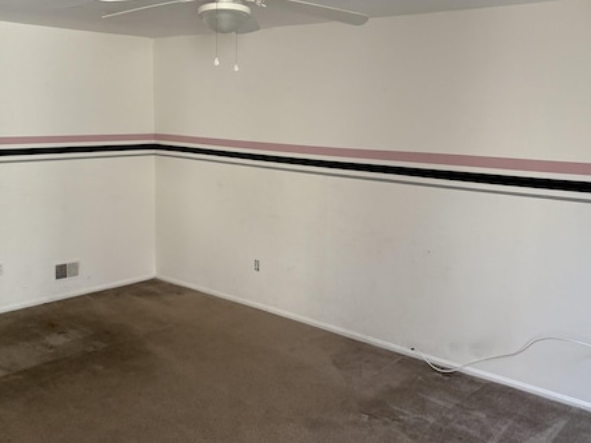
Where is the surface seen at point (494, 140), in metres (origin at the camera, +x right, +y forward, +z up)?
(1.20, 3.71, 0.49)

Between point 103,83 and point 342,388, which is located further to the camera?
point 103,83

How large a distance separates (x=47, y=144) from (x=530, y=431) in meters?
4.04

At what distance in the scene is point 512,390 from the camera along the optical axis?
376 cm

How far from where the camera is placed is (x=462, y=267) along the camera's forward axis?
3.93 metres

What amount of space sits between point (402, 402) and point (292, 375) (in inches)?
27.5

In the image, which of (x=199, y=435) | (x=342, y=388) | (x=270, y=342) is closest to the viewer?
(x=199, y=435)

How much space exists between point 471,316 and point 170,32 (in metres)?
3.29

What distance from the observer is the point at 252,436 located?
3098 millimetres

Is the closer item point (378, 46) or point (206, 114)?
point (378, 46)

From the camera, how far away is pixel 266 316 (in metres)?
4.86

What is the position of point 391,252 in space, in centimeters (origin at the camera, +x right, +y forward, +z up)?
(66, 422, -22)

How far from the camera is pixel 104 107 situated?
521 centimetres

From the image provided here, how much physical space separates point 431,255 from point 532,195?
758 millimetres

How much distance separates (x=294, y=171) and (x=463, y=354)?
1811 millimetres

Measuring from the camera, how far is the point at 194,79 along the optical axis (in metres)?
5.22

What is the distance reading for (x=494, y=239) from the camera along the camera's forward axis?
378 centimetres

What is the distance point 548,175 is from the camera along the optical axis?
3547mm

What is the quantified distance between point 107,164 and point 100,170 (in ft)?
0.28

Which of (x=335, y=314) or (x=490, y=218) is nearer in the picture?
(x=490, y=218)

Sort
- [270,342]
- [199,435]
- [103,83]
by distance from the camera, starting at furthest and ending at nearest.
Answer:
[103,83] → [270,342] → [199,435]

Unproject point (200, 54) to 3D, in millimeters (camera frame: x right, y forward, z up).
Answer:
(-825, 5141, 1456)

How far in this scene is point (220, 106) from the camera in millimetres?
5076
